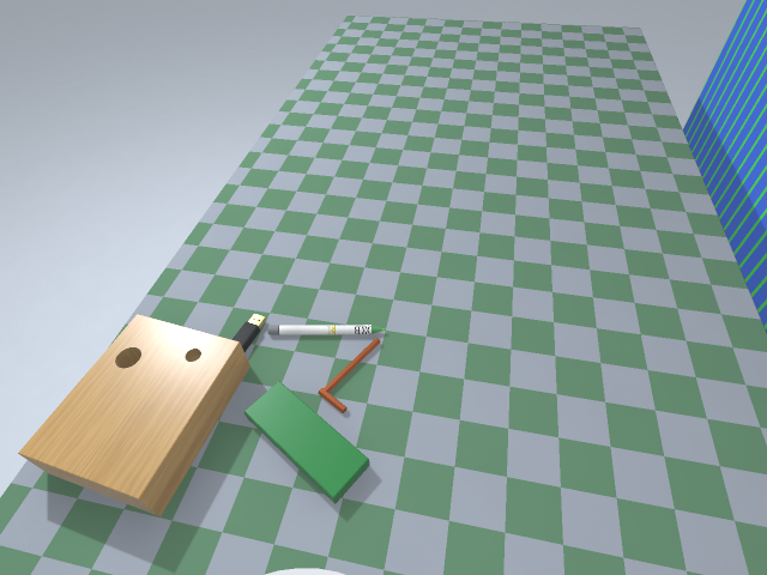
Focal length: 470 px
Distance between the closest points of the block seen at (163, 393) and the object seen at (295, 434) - 0.022m
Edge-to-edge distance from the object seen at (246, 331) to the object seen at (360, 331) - 0.007m
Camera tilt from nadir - 42 degrees
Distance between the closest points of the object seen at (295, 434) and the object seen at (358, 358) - 0.015m
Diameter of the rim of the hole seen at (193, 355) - 0.012m
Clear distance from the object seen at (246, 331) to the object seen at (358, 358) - 0.080m
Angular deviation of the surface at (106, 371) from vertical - 90 degrees
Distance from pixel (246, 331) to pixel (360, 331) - 0.101m
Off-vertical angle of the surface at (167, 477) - 0 degrees
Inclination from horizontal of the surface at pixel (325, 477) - 1 degree
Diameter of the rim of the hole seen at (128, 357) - 0.020m
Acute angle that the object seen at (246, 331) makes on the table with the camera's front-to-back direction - 24 degrees
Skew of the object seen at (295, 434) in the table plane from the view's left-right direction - 41 degrees
